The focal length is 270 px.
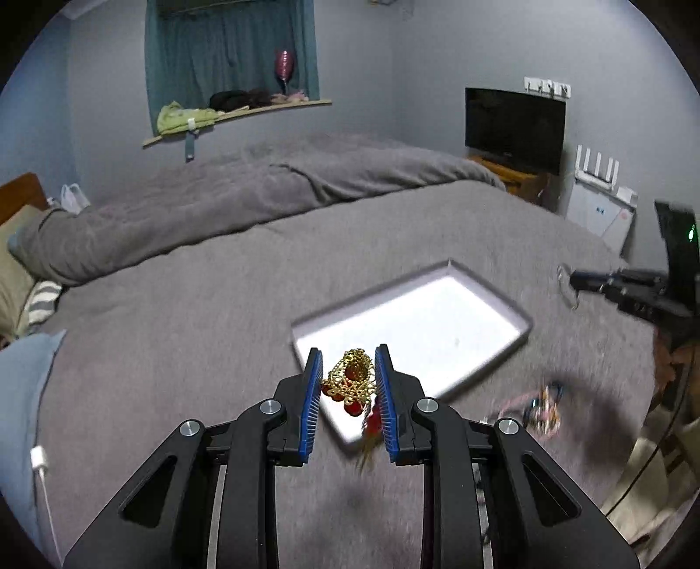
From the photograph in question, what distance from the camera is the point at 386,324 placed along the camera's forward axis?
0.387 meters

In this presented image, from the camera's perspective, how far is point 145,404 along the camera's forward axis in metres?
0.280

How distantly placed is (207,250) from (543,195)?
176.7cm

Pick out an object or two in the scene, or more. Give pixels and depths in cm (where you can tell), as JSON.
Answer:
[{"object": "bangle", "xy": [567, 289]}, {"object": "white shallow tray", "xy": [503, 302], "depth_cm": 36.1}, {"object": "white cable", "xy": [42, 473]}]

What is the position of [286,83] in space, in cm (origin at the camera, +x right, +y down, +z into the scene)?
(-64.4, -207.1, 208.2)

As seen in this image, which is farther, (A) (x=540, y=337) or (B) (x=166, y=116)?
(B) (x=166, y=116)

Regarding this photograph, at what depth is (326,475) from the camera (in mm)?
224

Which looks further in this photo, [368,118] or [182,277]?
[368,118]

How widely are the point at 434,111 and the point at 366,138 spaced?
42.38 inches

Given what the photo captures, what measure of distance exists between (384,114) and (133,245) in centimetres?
246.2

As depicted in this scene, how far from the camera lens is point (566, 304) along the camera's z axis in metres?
0.365

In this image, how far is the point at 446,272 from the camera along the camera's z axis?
1.485ft

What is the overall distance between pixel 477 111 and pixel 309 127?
4.555 ft

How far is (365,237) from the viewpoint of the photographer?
0.600 metres

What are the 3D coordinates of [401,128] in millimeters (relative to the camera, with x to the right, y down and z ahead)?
(501, -1574, 2271)

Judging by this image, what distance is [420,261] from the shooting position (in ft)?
1.669

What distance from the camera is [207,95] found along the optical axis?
5.985 ft

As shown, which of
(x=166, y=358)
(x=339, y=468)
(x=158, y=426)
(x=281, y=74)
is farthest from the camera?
(x=281, y=74)
